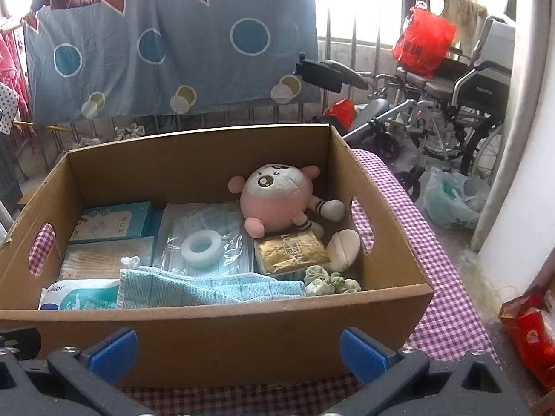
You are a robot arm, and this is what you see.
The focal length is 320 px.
Picture this frame reflected across its horizontal center line. On which side of the gold packet at 291,254, right or left, does the wheelchair land?
Answer:
right
Suppose this picture is shown in a mirrored, selfie-style preview. Does the round pink plush toy appear on the left or right side of the wheelchair?
Answer:
right
If the items were numbered upward starting from the bottom of the picture, which of the cream round puff or the wheelchair gets the larger number?
Answer:
the wheelchair
Would a stick that only spans the distance from the camera to the wheelchair be long enough to touch the gold packet at 291,254 from the camera?
Answer:
yes
